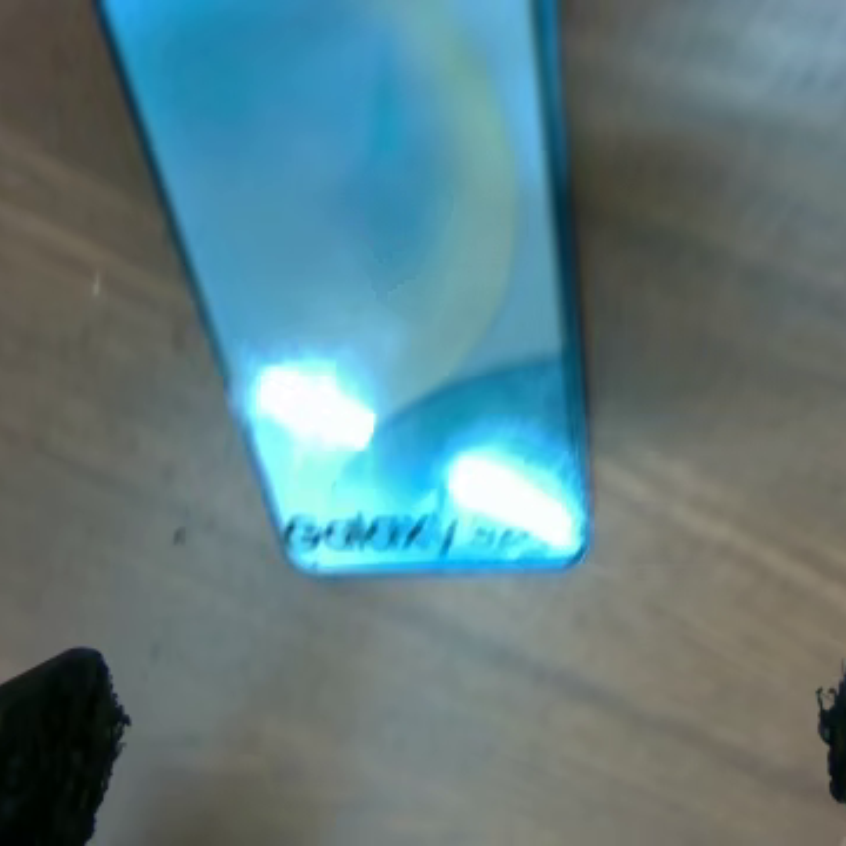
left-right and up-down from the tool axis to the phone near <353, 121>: 2 cm left, 6 cm up
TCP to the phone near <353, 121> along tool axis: 7 cm
